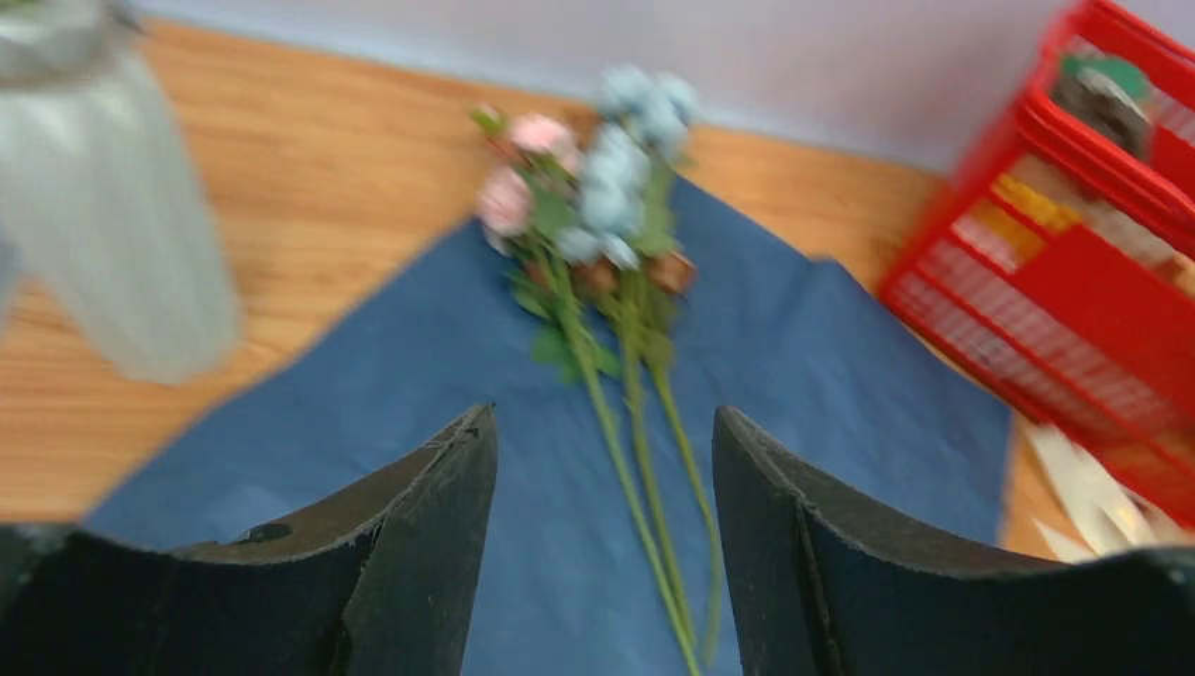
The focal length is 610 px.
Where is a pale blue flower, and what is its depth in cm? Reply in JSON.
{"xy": [578, 245], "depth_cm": 47.3}
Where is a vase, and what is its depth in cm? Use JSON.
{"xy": [106, 211], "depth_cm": 26.1}
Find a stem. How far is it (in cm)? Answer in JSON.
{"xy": [633, 278], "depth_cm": 50.4}
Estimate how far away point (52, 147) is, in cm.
23.2
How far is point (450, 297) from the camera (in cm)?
47.4
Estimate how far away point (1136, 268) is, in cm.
45.2
